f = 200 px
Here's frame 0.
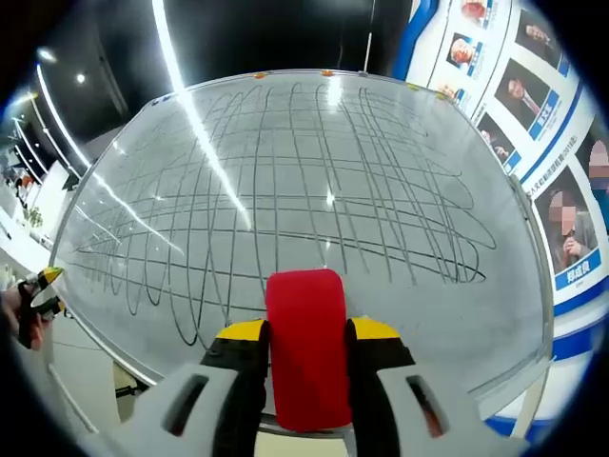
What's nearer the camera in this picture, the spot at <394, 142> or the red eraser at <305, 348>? red eraser at <305, 348>
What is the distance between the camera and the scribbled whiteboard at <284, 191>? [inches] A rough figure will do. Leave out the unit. 7
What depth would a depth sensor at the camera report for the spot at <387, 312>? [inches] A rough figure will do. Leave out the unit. 5
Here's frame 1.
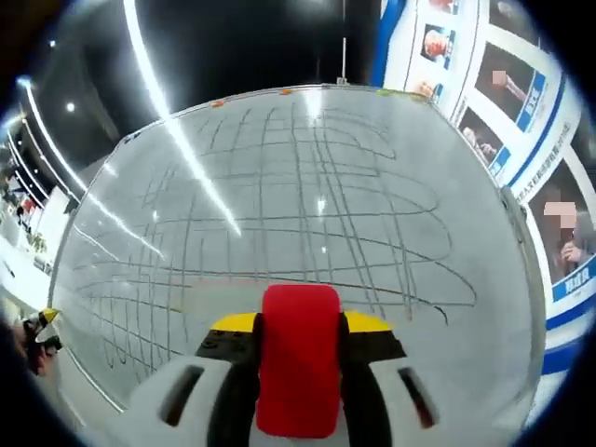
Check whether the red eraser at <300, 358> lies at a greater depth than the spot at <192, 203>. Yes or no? No
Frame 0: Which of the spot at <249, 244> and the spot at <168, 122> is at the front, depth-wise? spot at <249, 244>
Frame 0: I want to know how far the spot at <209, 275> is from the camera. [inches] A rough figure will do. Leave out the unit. 6
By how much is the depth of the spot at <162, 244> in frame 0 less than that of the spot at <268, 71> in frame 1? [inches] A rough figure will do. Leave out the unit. 47
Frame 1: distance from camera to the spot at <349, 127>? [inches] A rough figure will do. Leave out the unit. 10
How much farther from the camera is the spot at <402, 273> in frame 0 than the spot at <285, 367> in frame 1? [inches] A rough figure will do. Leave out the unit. 2
